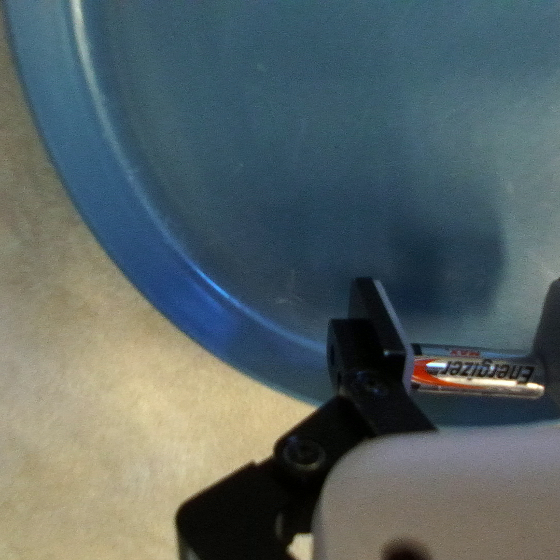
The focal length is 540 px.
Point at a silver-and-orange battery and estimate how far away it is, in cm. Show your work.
Position in the image: (456, 370)
Edge pixels: (477, 395), (479, 348)
Size in the image = sqrt((479 - 477)^2 + (395 - 348)^2) = 47 px
True size ≈ 1.4 cm
Distance = focal length * true size / size in the image = 540 * 1.4 / 47 = 16.1 cm
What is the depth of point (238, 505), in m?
0.096
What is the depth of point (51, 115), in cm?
14.5
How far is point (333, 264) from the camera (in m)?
0.178
